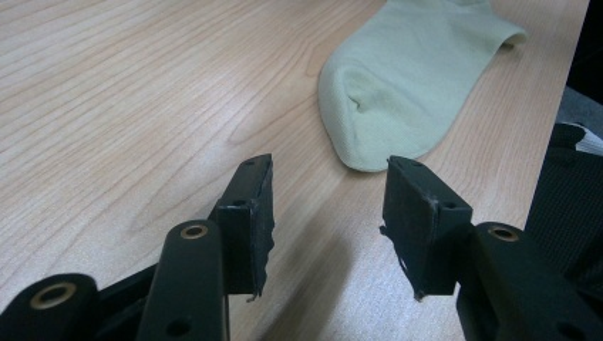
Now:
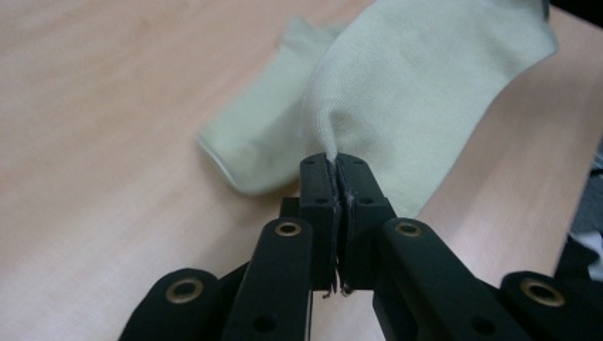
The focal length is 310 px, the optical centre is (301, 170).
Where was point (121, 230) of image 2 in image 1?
[68, 45]
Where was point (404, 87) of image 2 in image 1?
out of view
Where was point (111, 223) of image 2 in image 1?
[54, 37]
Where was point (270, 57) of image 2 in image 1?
out of view
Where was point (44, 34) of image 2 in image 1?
out of view
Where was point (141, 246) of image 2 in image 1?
[95, 61]
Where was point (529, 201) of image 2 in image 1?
[522, 64]
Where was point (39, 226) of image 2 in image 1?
out of view
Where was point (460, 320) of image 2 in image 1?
on the gripper
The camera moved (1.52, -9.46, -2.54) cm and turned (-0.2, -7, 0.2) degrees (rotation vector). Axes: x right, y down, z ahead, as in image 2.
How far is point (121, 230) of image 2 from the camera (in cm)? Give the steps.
Same point in image 1: (68, 45)
Lens distortion: small
Without the rotation = (68, 45) rotated by (0.2, 7, -0.2) degrees = (122, 54)
Disparity in y = 54 - 230 = -176 px
Pixels from centre = 54 - 170 = -116 px
Depth = (focal length × move down - pixels from centre × move ahead) / disparity = (310 × (-9.46) - (-116) × (-2.54)) / (-176) = (-2932.6 - 294.64) / (-176) = -3227.24 / (-176) = 18.3 cm
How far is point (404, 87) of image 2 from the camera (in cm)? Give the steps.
Same point in image 1: out of view, so can't triangulate
Estimated depth ≈ 13.1 cm
